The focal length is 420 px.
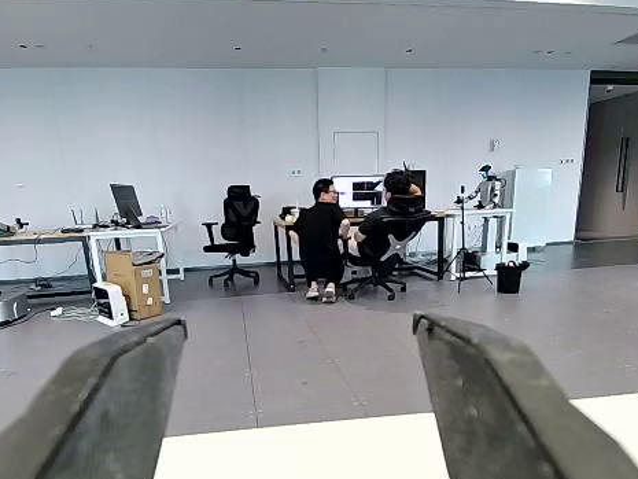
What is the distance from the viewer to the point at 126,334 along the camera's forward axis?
0.08m

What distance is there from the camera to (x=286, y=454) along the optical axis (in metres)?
0.37

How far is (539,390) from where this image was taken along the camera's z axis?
0.199 feet

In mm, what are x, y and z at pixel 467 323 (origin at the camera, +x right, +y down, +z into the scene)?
(29, 16, 80)

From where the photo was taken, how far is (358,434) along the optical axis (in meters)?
0.40

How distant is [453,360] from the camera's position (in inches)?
3.04

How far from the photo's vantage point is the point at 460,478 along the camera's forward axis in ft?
0.24

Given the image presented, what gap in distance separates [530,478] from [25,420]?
71 mm

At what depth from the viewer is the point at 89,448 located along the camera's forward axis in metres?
0.06

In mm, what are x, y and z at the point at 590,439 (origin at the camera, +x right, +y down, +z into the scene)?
(37, 27, 54)

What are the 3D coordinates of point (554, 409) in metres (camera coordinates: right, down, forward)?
(0.034, 0.024, 0.058)

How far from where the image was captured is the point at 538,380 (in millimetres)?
63

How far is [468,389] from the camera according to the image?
0.07 m
